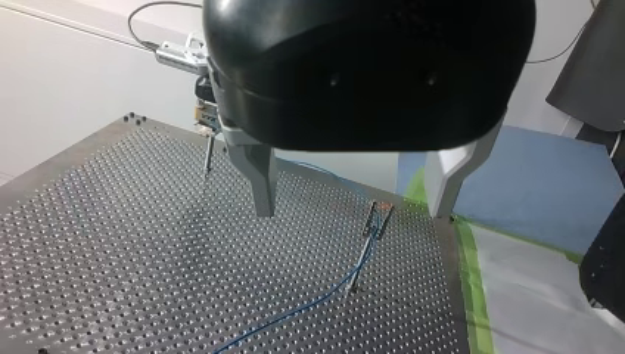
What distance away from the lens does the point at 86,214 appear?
726mm

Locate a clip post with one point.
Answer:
[366, 250]

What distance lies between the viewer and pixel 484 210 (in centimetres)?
119.0

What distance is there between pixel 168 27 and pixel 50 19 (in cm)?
38.6

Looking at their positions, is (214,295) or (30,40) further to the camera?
(30,40)

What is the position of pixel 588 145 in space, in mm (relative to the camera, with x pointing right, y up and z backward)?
(859, 145, -1424)

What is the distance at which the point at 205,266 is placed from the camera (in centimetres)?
69.5

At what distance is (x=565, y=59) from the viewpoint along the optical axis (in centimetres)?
148.3

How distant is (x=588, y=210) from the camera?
1.220 metres

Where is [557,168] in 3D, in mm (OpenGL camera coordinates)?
(710, 65, -1329)

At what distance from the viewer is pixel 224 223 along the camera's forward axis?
80.6 centimetres

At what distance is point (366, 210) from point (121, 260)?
521 mm

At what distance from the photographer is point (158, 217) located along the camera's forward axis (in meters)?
0.769

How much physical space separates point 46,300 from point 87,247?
11.4 centimetres

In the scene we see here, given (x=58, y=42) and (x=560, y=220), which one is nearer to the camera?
(x=560, y=220)

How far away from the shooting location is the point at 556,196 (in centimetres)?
124.4

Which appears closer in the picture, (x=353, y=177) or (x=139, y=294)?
(x=139, y=294)

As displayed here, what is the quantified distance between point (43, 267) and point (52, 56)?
1.211 meters
